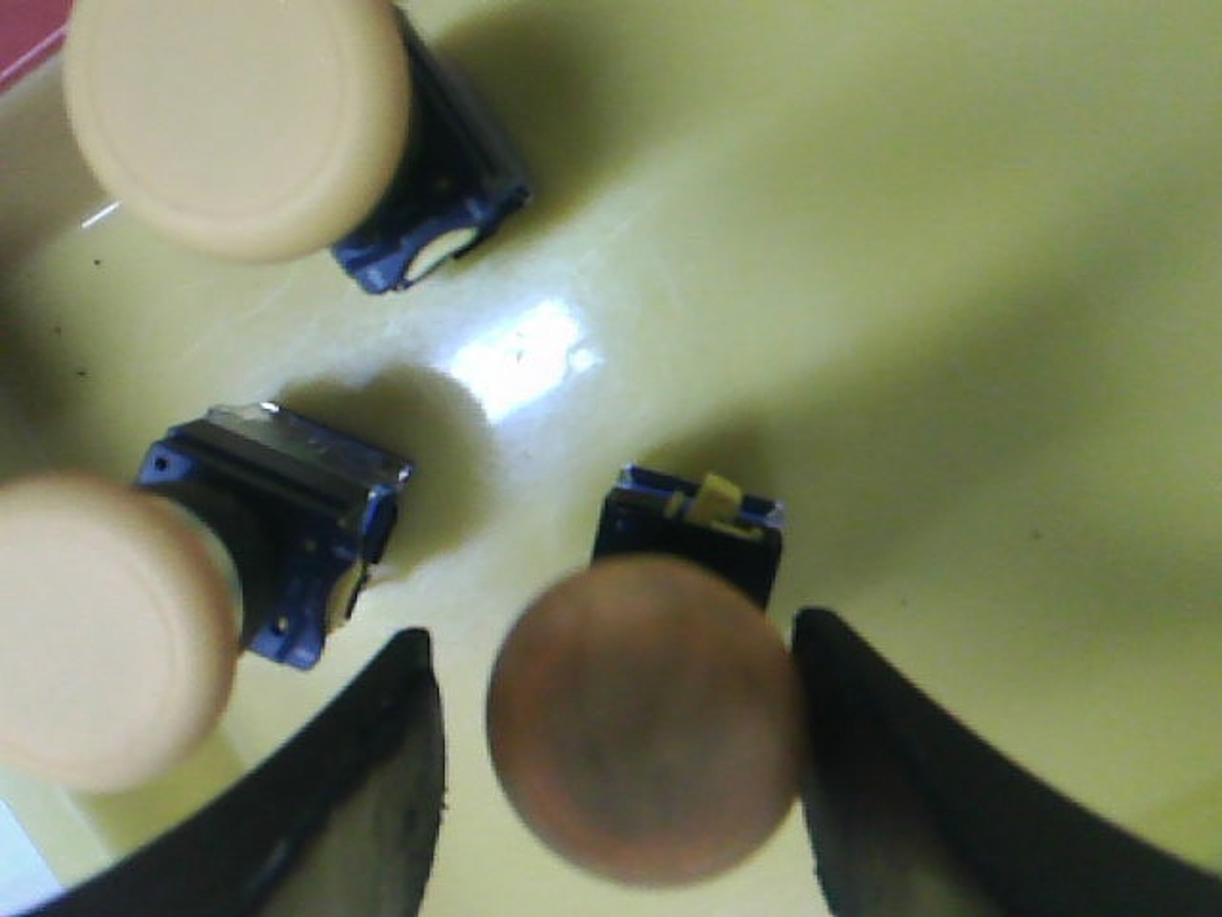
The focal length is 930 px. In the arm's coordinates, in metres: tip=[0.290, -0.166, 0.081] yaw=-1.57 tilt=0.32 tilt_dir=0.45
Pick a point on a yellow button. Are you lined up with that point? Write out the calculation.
Yellow button: pixel (243, 123)
Going straight down, the gripper lands at: (623, 692)
Gap right in the picture: about -0.041 m
Gap up in the picture: about 0.069 m
Picture right, in the arm's axes = (cos(yaw), sin(yaw)) = (cos(-1.57), sin(-1.57)) = (0.001, -1.000)
Picture up, in the arm's axes = (-sin(yaw), cos(yaw)) = (1.000, 0.001)
Move = gap right * picture right + gap up * picture up = -0.041 * (0.001, -1.000) + 0.069 * (1.000, 0.001) = (0.069, 0.041) m
New position = tip + move = (0.290, -0.166) + (0.069, 0.041) = (0.359, -0.125) m
Distance to move = sqrt(0.069^2 + 0.041^2) = 0.080 m
Lined up (within 0.02 m)? 0.080 >= 0.02, so no
